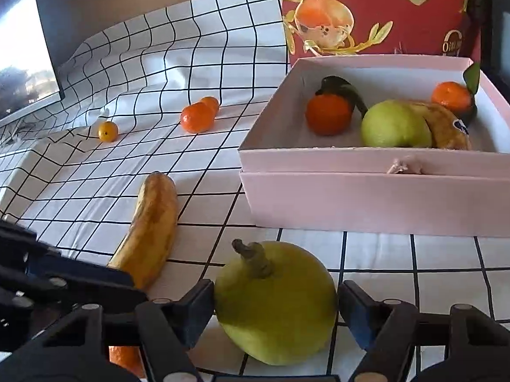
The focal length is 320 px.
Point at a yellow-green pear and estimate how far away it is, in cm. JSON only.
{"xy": [276, 303], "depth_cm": 11.9}
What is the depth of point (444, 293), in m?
0.168
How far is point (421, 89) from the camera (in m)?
0.309
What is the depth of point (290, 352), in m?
0.124
